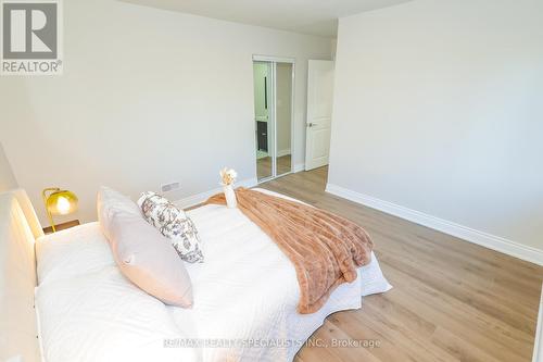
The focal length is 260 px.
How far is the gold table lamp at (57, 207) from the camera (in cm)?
176.3
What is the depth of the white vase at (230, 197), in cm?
228.7
